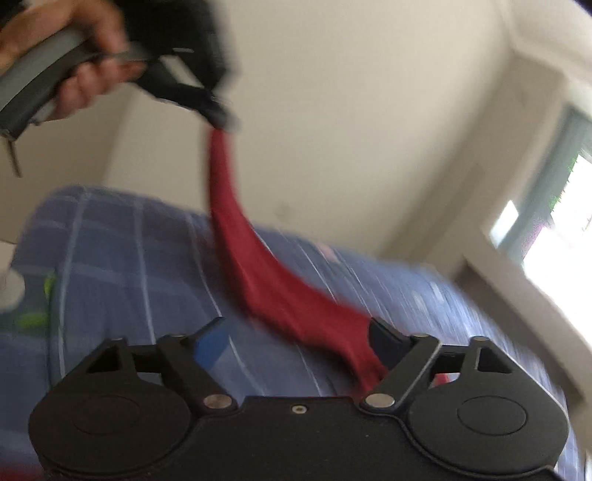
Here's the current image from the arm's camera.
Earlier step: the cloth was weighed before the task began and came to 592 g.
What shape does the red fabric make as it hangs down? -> It forms a long, narrow strip that curves as it droops.
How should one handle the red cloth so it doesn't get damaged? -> Grip it firmly but gently near an end, and move it slowly so it doesn't snag or tear.
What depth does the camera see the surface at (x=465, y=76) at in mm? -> 1297
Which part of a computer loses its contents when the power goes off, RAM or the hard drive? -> RAM
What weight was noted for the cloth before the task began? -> 592 g
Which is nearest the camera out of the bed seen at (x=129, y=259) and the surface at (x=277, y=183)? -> bed seen at (x=129, y=259)
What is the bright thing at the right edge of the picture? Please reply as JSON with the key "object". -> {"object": "window"}
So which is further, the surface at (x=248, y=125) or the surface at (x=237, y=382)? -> surface at (x=248, y=125)
